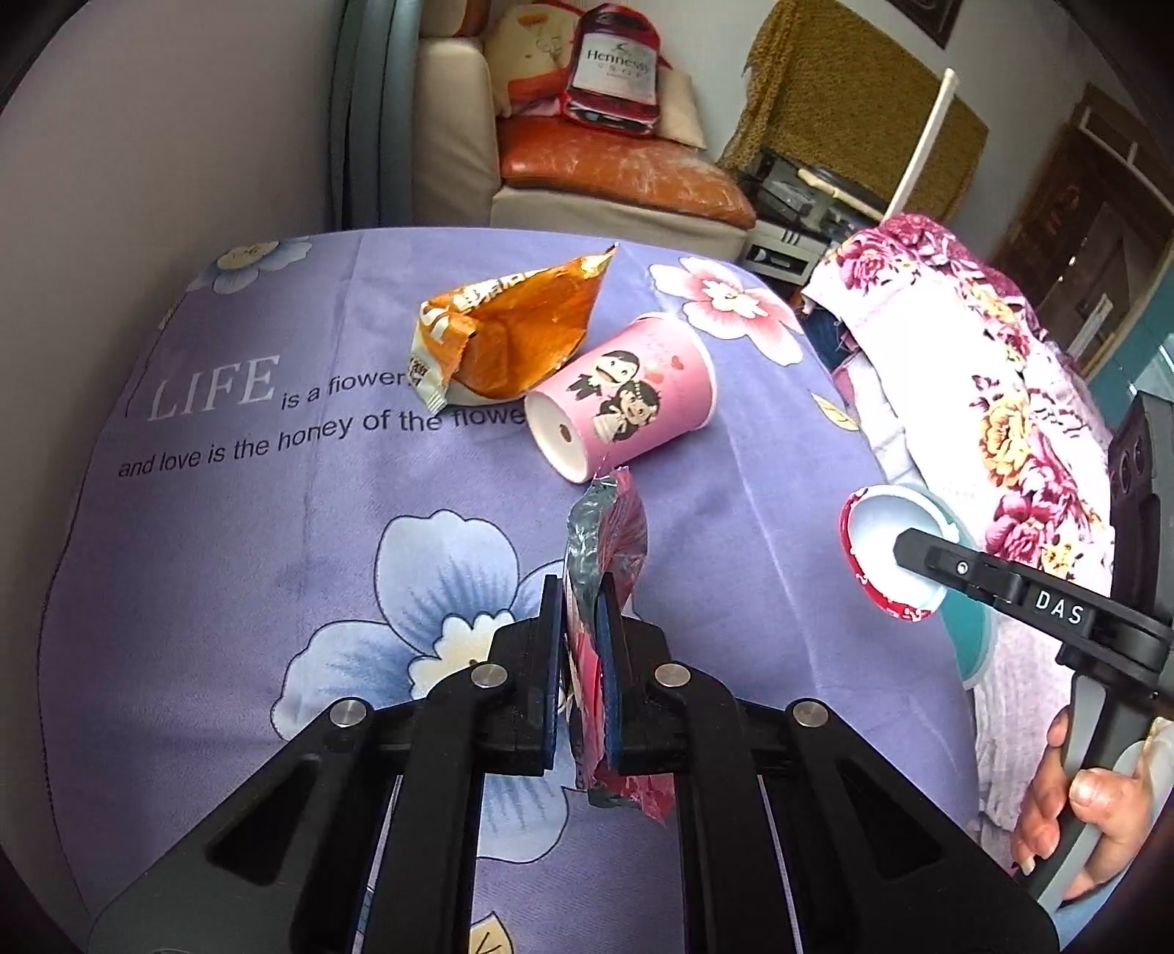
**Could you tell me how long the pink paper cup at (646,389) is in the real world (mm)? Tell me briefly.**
close to 103 mm

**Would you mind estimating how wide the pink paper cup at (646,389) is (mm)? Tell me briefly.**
Looks like 58 mm.

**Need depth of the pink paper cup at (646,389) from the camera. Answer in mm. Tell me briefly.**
Roughly 214 mm.

